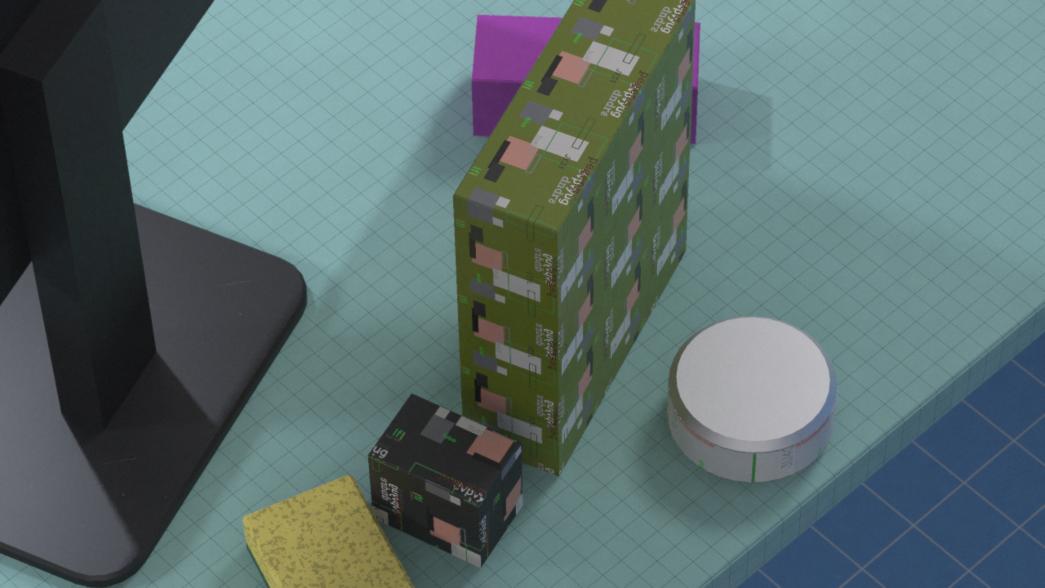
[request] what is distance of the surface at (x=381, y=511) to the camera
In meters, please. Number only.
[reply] 1.81
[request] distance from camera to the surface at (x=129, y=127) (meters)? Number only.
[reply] 1.97
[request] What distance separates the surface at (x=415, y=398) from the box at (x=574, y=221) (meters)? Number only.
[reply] 0.15
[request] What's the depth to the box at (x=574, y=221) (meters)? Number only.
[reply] 1.69
